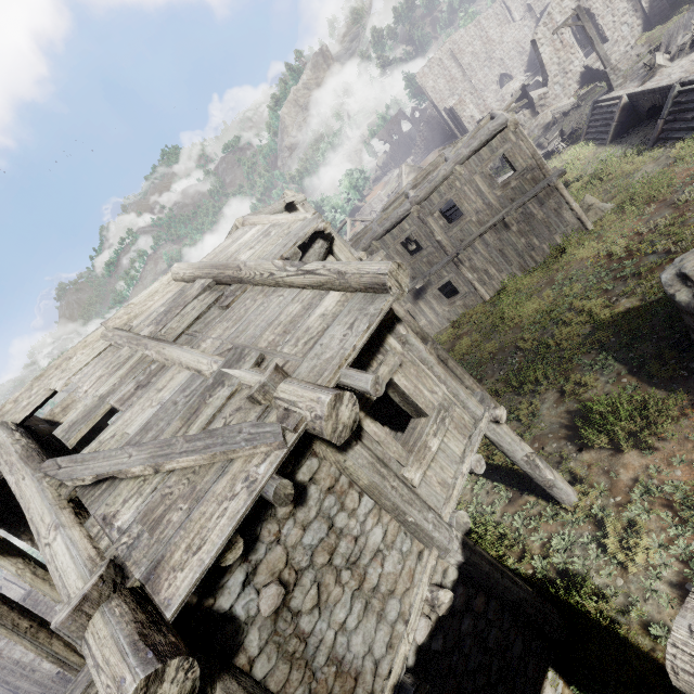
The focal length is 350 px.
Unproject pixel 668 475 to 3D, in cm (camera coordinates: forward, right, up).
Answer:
(619, 573, -229)

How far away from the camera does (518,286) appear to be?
14.5 m

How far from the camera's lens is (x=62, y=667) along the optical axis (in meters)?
6.22

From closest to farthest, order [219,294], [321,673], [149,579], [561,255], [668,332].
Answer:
[149,579] → [321,673] → [219,294] → [668,332] → [561,255]

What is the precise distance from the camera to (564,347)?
33.7ft

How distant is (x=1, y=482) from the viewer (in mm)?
8602

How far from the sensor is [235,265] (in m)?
6.89

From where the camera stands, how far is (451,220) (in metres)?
19.2

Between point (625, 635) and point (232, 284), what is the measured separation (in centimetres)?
865

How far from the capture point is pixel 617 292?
10406mm

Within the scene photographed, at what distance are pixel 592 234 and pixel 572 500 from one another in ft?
35.4

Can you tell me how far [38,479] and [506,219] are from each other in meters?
16.0

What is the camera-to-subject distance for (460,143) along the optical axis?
15.1m

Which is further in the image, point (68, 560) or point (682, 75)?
point (682, 75)

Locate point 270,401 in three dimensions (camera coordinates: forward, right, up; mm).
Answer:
(4102, -904, -647)

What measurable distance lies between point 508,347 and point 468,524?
8.54 meters

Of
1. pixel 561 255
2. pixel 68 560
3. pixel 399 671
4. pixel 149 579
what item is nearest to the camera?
pixel 149 579

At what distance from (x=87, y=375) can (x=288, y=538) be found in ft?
16.9

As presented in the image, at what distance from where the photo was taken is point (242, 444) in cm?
369

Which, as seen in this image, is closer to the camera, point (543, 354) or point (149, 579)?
point (149, 579)

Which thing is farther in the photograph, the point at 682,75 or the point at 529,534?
the point at 682,75

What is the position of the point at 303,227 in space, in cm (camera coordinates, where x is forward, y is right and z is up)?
(797, -101, 275)

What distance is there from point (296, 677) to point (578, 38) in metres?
59.3
